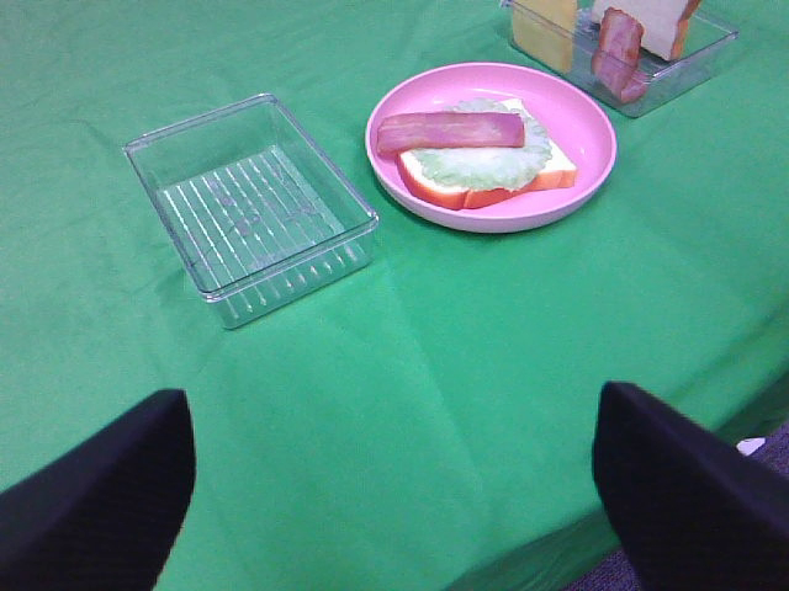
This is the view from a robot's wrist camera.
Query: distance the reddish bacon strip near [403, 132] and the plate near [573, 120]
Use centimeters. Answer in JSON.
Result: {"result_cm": 15.6}
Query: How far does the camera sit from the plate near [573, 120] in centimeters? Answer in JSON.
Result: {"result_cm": 55.2}
